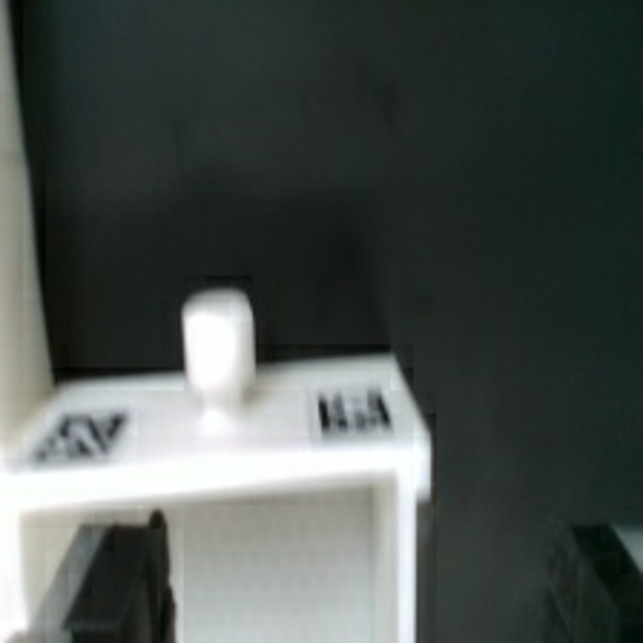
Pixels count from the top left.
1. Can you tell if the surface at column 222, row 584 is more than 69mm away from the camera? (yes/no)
Yes
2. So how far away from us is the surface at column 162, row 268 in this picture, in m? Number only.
0.153
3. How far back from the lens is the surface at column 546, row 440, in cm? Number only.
17.2
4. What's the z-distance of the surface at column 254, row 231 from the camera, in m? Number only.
0.153
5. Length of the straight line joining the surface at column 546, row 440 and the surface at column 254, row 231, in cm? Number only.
11.7
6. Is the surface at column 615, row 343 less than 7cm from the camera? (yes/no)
No
